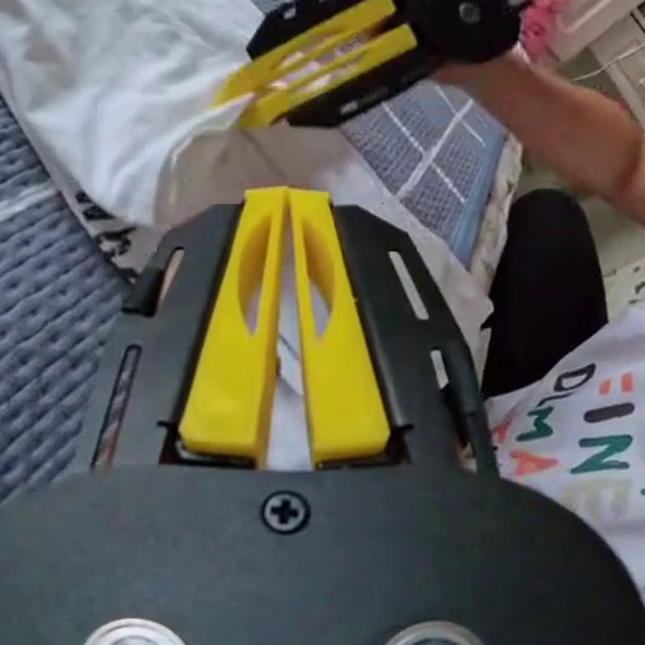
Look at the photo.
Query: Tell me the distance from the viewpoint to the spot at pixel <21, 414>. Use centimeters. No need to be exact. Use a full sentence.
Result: The estimated depth of the spot at pixel <21, 414> from the camera is 17 cm.
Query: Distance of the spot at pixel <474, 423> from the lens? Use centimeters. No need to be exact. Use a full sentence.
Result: The spot at pixel <474, 423> sits 7 cm from the camera.
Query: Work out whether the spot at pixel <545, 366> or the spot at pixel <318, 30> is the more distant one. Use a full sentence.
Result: Between the spot at pixel <318, 30> and the spot at pixel <545, 366>, the one that lies farther from the camera is the spot at pixel <545, 366>.
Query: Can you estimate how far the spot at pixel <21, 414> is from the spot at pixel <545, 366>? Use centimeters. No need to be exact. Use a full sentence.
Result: Going straight from the spot at pixel <545, 366> to the spot at pixel <21, 414> covers 55 cm.
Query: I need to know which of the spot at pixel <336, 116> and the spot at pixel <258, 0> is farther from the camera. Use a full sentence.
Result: Depth comparison of the spot at pixel <336, 116> and the spot at pixel <258, 0>: the farther is the spot at pixel <258, 0>.
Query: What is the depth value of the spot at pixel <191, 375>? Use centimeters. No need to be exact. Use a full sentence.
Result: In this image, the depth of the spot at pixel <191, 375> is roughly 8 cm.
